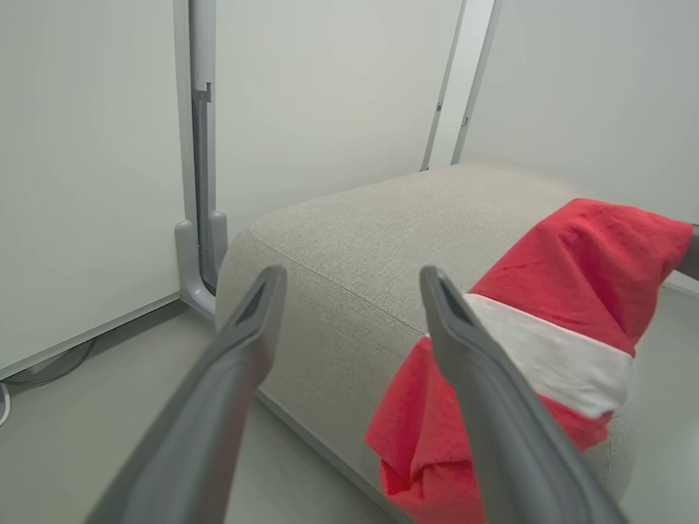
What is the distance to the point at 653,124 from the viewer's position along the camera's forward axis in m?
1.027

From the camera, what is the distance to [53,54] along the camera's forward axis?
45.8 cm

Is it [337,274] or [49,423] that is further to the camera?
[49,423]

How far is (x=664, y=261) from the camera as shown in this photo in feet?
0.519

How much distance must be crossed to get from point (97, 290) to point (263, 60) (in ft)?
1.776

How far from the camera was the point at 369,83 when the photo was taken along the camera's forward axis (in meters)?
1.018

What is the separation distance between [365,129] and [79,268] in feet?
2.740

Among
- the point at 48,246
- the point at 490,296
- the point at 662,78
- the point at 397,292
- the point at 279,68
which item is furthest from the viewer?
the point at 662,78

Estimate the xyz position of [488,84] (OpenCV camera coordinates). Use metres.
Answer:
(0.519, -0.665, 1.273)

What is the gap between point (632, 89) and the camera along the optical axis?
3.356ft

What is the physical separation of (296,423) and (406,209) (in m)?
0.371

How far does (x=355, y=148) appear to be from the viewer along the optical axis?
3.621 ft

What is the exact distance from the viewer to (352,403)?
1.354 ft

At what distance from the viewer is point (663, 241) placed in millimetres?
158

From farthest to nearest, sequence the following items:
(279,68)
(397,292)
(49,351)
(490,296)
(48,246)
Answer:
(279,68) → (49,351) → (48,246) → (397,292) → (490,296)

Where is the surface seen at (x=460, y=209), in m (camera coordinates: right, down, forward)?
(0.194, -0.091, 0.606)

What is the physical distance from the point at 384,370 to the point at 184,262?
1.839 feet

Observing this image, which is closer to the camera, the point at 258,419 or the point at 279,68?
the point at 258,419

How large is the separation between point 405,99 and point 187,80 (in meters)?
0.806

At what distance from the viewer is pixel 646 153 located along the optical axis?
3.502 feet

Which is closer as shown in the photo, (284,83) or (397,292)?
(397,292)

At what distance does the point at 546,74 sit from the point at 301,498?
4.523 ft

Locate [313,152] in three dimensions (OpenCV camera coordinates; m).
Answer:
(-0.095, -0.297, 0.956)
